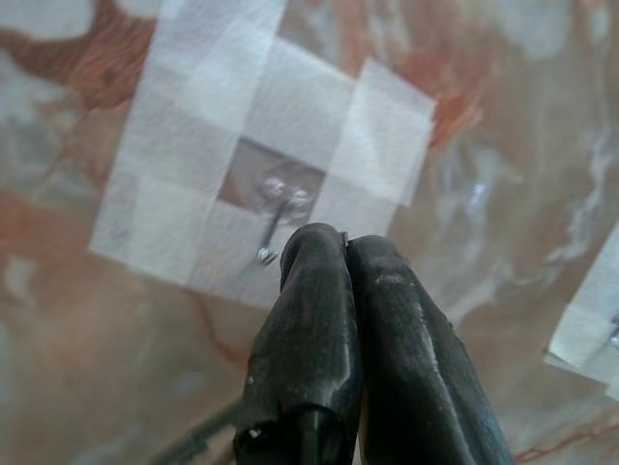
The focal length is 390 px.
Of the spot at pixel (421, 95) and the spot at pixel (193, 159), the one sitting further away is the spot at pixel (421, 95).
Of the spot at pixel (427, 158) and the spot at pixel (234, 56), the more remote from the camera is the spot at pixel (427, 158).
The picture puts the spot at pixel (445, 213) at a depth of 16.9 centimeters.
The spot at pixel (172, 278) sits 13.8 centimeters from the camera.
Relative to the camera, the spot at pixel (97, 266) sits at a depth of 12.9 centimeters.
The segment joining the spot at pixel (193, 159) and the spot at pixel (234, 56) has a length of 3.5 centimeters.
